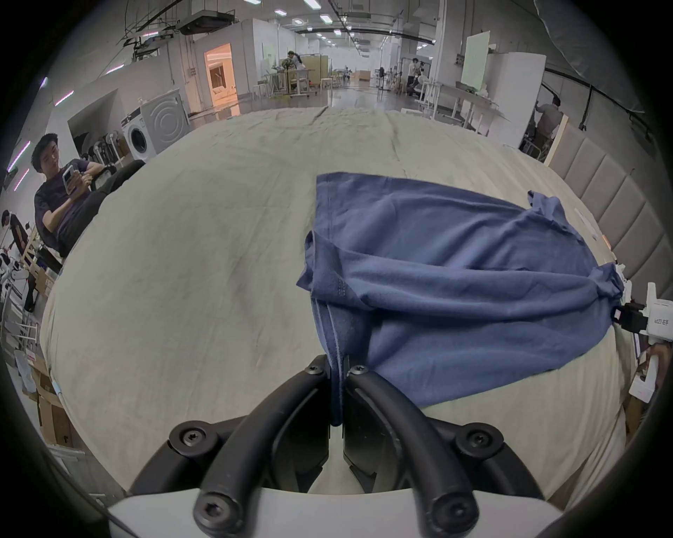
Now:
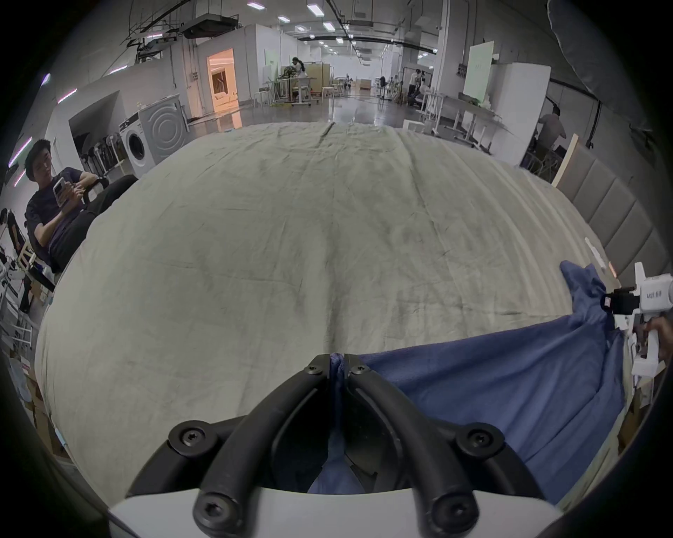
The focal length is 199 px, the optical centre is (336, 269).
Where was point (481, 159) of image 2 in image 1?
[466, 135]
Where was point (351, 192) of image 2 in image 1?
[335, 152]
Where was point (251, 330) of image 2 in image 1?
[246, 237]
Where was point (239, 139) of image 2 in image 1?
[240, 123]
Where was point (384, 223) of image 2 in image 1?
[360, 170]
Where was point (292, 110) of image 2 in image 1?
[291, 102]
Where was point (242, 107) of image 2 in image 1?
[240, 100]
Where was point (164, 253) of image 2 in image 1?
[177, 202]
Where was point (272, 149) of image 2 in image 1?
[270, 128]
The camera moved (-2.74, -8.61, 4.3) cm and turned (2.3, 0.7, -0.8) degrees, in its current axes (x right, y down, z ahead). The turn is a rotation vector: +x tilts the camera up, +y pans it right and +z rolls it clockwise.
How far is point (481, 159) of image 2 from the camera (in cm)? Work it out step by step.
Match in image 1: (466, 135)
Lens distortion: too large to triangulate
Depth by eye ≈ 53.3 cm
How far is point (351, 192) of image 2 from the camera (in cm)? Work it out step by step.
Match in image 1: (335, 152)
Lens distortion: too large to triangulate
Depth by eye ≈ 30.4 cm
